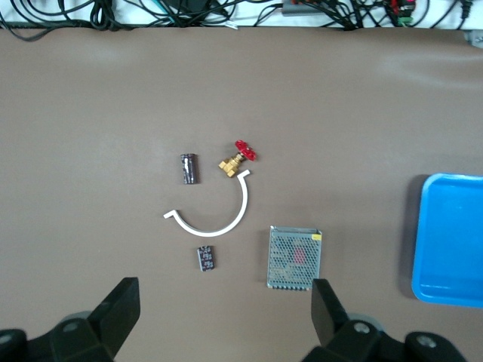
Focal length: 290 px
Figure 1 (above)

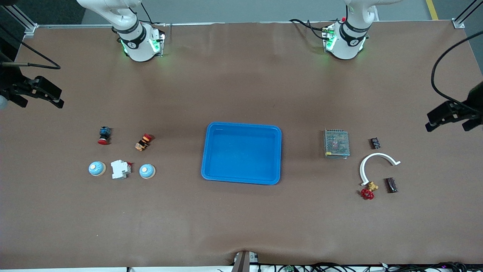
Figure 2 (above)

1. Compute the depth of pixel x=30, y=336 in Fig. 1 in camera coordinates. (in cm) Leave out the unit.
63.2
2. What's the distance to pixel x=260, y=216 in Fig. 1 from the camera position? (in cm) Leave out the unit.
61.9
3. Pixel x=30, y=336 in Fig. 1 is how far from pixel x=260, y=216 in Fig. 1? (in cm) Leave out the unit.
56.5
